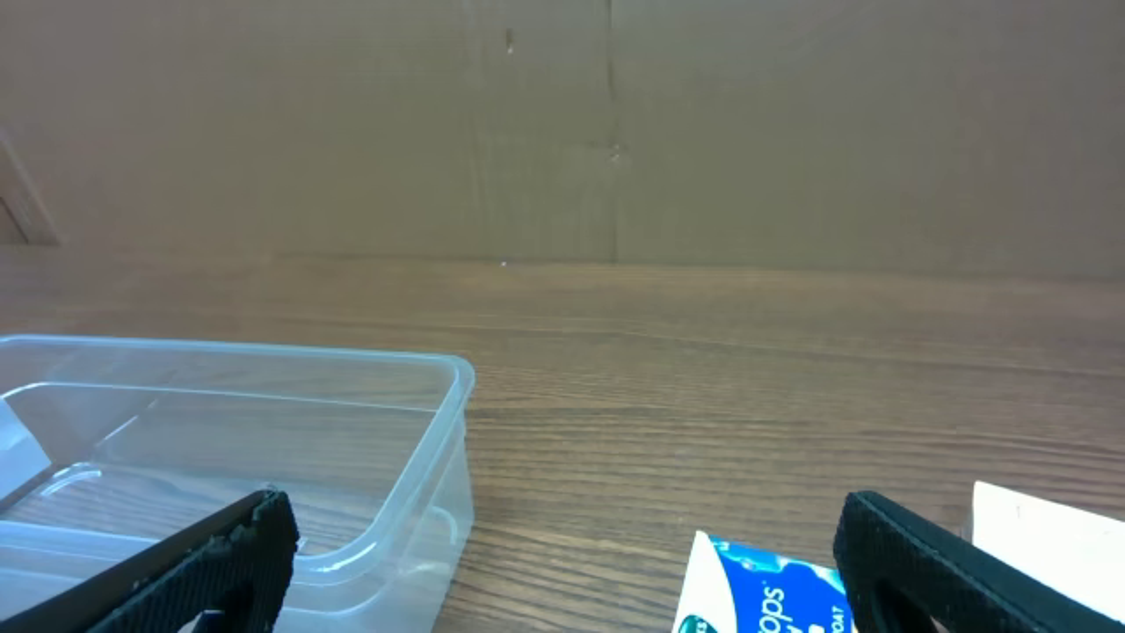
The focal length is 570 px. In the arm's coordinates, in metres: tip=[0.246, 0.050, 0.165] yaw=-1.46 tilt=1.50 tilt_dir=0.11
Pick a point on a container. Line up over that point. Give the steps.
Container: at (153, 428)
Spot straight below the gripper: below the image
Gap right in the image ~ -0.283 m
Gap up in the image ~ 0.228 m
Image right, in the arm's axes = (cos(yaw), sin(yaw)) = (cos(-1.46), sin(-1.46)) = (0.111, -0.994)
Image up, in the arm's axes = (-sin(yaw), cos(yaw)) = (0.994, 0.111)
Move = gap right * image right + gap up * image up = -0.283 * (0.111, -0.994) + 0.228 * (0.994, 0.111) = (0.195, 0.307) m
Goal = tip + move = (0.246, 0.050) + (0.195, 0.307) = (0.441, 0.357) m
Length of the move = sqrt(0.195**2 + 0.307**2) = 0.364 m
Lined up already (within 0.02 m)? 0.364 >= 0.02, so no
